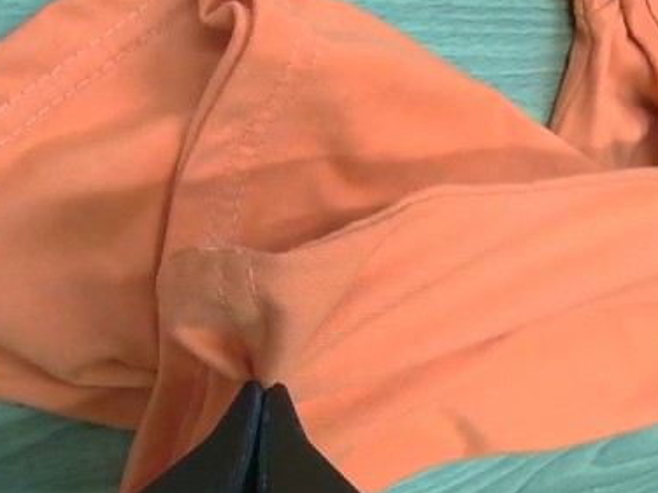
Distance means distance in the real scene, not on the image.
Judging from the image, how far is pixel <567, 202> from pixel <248, 327>?
=> 10.6 centimetres
I need to know which of pixel <421, 130> and pixel <248, 327> is farther from the camera.
=> pixel <421, 130>
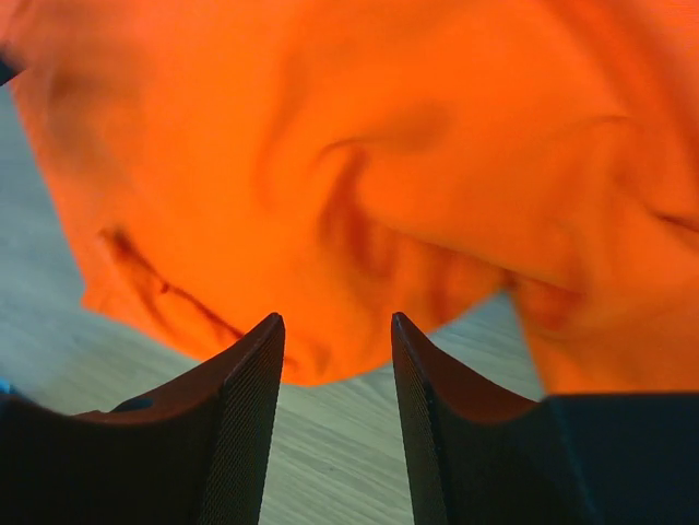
Judging from the image, how far is pixel <299, 427> from pixel <512, 77>?
=> 22.4 centimetres
I need to know which of pixel <294, 144> and pixel <611, 200> is farther from the camera.
=> pixel <294, 144>
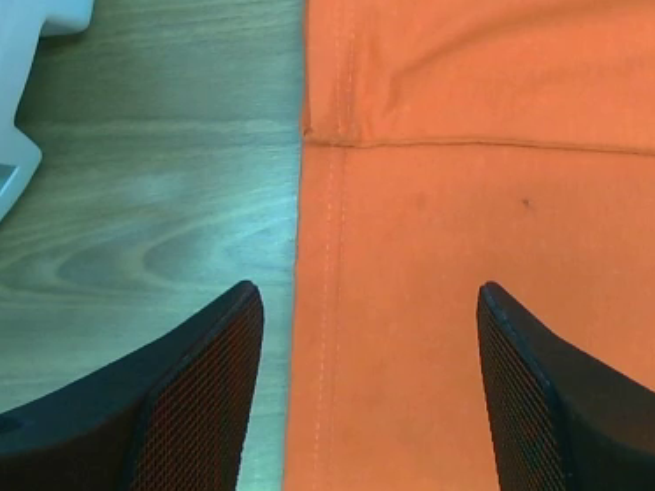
Judging from the image, how far is pixel <183, 407> from pixel <95, 132>?
=> 21.1 centimetres
I need to know which of pixel <183, 407> and pixel <571, 284> is farther from the camera.
=> pixel <571, 284>
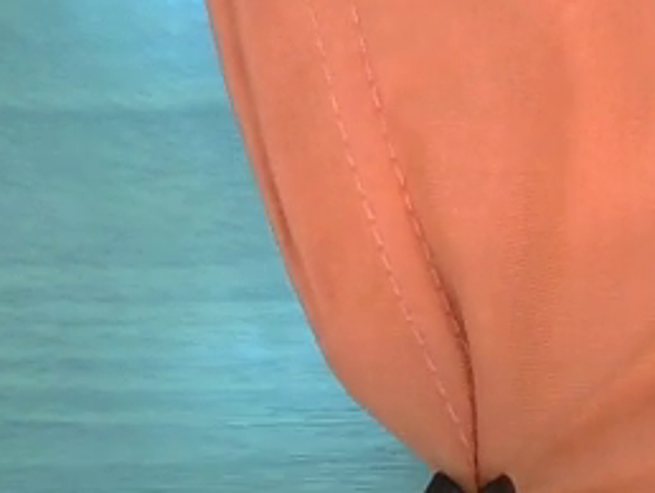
Judging from the image, how far is pixel <595, 21> from pixel <509, 21>?
=> 1.3 centimetres
I need to know which of pixel <16, 438> and pixel <509, 21> is farther from the camera.
=> pixel <16, 438>
